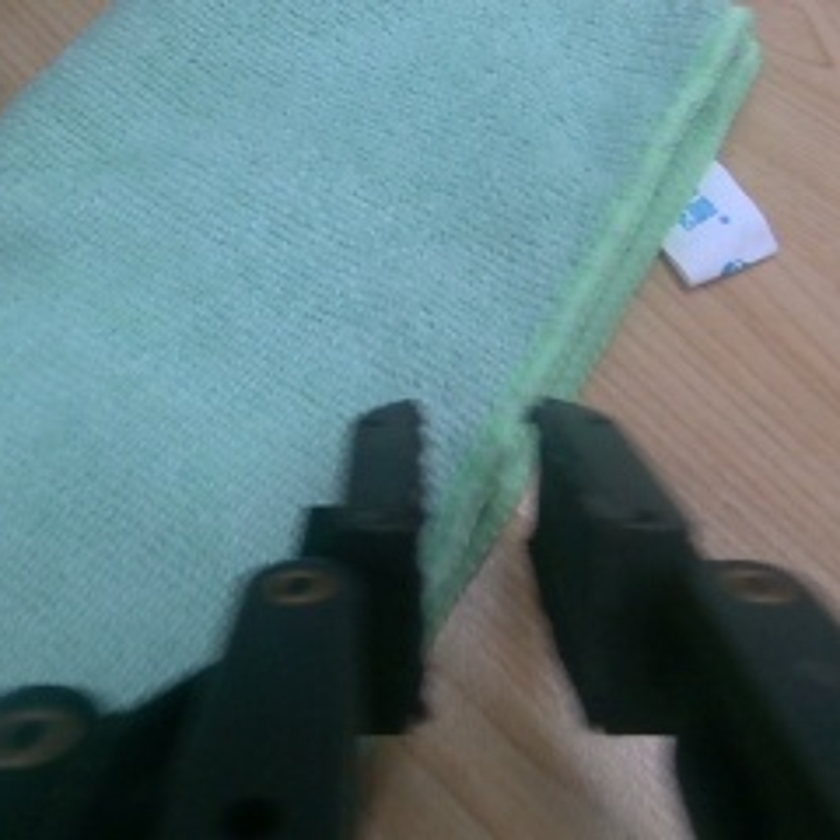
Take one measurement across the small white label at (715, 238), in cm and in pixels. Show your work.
Actual size ≈ 1.7 cm
Edges: (687, 203), (740, 268)
Size in the image = √((740 − 687)² + (268 − 203)²) = 84 px
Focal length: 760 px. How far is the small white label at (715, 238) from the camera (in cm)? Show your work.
Distance from the camera = focal length × actual size / size in the image = 760 × 1.7 / 84 = 15.4 cm
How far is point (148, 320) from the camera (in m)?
0.120
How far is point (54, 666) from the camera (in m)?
0.095
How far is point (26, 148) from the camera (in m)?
0.142
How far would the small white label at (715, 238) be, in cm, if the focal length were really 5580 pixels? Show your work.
Distance from the camera = focal length × actual size / size in the image = 5580 × 1.7 / 84 = 112.9 cm
